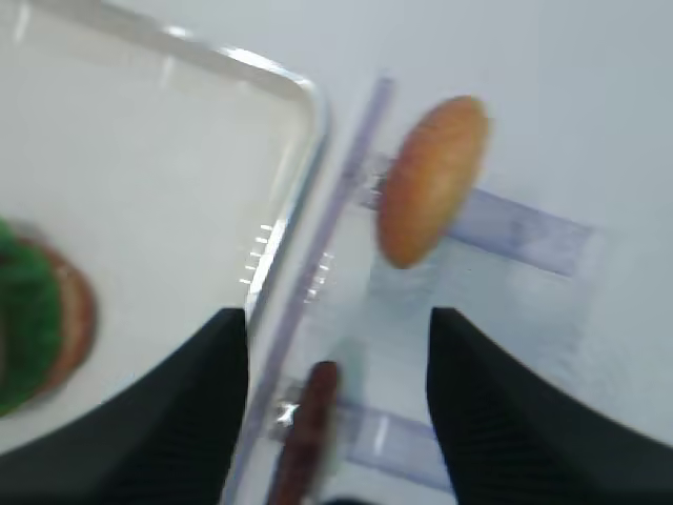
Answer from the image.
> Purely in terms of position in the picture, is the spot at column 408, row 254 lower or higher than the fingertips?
higher
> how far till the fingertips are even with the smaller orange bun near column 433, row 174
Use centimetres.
about 11.8 cm
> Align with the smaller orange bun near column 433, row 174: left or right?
right
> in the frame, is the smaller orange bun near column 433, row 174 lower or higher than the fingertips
higher
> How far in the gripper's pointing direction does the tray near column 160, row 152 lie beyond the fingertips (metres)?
about 0.207 m
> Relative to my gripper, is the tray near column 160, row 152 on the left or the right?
left
